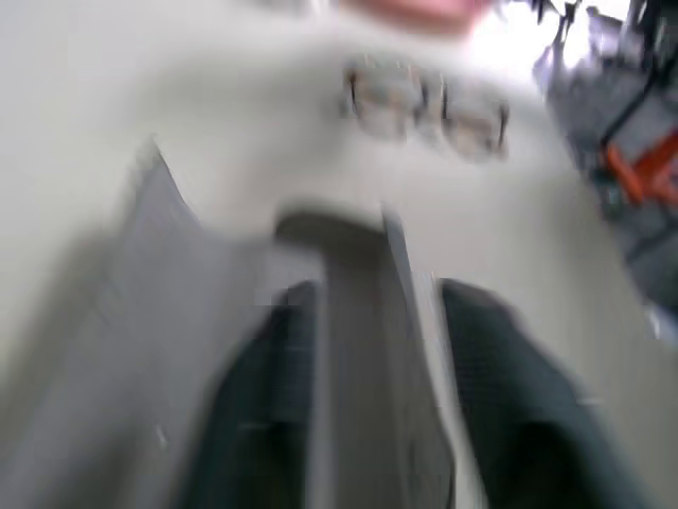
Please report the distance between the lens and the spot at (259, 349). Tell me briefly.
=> The spot at (259, 349) sits about 0.073 m away.
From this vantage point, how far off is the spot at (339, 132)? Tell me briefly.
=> The spot at (339, 132) sits about 0.267 m away.
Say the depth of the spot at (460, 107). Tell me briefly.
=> Close to 0.331 m.
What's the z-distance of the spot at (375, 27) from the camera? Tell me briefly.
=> It's roughly 0.398 m from the lens.
